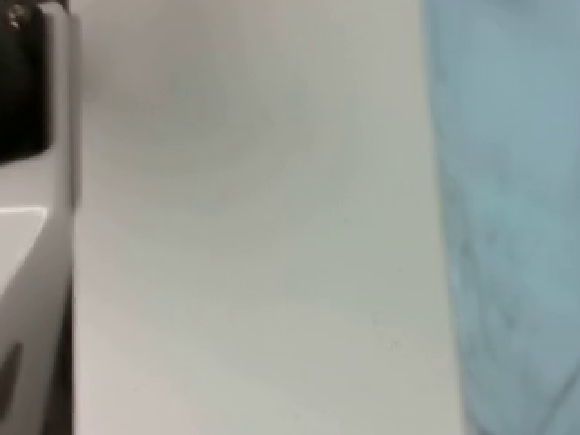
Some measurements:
- How far is the spot at pixel (57, 265) from me, looking through this camera?
A) 0.50m
B) 0.23m
- A) 0.50m
- Now find how far the spot at pixel (406, 203) is from the spot at pixel (183, 51).
A) 0.15m
B) 0.07m
- A) 0.15m
- Is the spot at pixel (183, 51) farther from the camera than the spot at pixel (89, 396)?
A) Yes
B) No
- A) Yes
- Which is further off, the spot at pixel (406, 203) or the spot at pixel (26, 287)?
A) the spot at pixel (406, 203)
B) the spot at pixel (26, 287)
- B) the spot at pixel (26, 287)
- What distance is there between the spot at pixel (205, 261) and the spot at pixel (57, 265)?
A) 0.16m
B) 0.09m
C) 0.05m
D) 0.28m
- B) 0.09m
- Distance of the spot at pixel (205, 261) from the lens?
A) 0.44m
B) 0.15m
C) 0.31m
D) 0.22m
- A) 0.44m
- Give an estimate of the distance between the spot at pixel (6, 303) and the spot at pixel (89, 396).
A) 0.02m
B) 0.04m
C) 0.01m
D) 0.08m
- D) 0.08m
- Range to the spot at pixel (6, 303)?
A) 0.24m
B) 0.49m
- B) 0.49m
